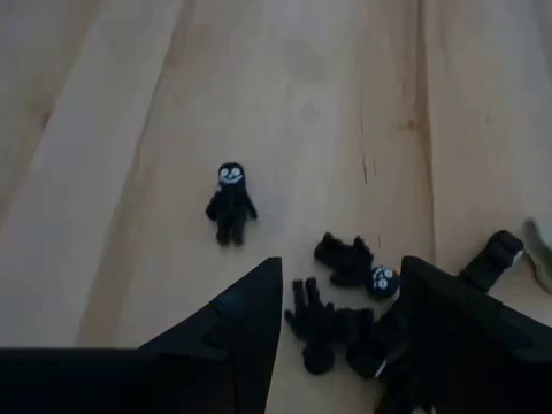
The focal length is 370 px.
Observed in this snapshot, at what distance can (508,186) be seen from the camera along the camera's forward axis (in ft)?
0.546

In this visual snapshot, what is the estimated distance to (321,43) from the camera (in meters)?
0.202

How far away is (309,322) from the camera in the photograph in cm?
13.7

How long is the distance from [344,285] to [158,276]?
75 mm

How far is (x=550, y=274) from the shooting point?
0.141m

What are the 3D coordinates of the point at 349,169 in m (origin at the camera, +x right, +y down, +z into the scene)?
(0.034, -0.017, 0.172)

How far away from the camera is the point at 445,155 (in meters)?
0.173

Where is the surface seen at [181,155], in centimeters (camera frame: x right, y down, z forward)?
(-4.3, -2.4, 17.7)

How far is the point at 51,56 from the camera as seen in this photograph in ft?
0.661

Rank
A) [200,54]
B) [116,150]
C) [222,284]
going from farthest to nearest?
[200,54], [116,150], [222,284]

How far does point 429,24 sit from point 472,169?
9.3 cm

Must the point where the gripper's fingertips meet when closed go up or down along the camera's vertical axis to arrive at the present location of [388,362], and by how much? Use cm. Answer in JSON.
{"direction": "down", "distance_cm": 3.6}

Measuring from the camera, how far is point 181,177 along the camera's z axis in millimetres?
172

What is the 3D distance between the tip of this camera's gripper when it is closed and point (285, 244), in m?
0.052

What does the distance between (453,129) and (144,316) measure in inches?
6.43

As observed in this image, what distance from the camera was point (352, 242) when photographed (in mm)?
158

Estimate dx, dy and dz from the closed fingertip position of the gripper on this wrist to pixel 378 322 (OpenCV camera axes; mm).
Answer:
(21, 24, 28)

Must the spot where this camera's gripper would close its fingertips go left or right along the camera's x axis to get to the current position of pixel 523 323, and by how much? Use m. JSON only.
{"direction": "right", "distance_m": 0.026}

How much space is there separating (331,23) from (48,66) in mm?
151

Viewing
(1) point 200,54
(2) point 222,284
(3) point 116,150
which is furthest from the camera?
(1) point 200,54

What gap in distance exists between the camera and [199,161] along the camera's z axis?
175 mm

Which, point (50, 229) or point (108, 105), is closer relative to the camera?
point (50, 229)

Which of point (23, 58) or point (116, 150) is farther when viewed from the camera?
point (23, 58)

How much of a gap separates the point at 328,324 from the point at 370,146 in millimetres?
86

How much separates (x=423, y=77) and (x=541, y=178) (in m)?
0.076

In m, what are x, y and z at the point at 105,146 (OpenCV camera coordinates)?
(-0.079, -0.028, 0.179)
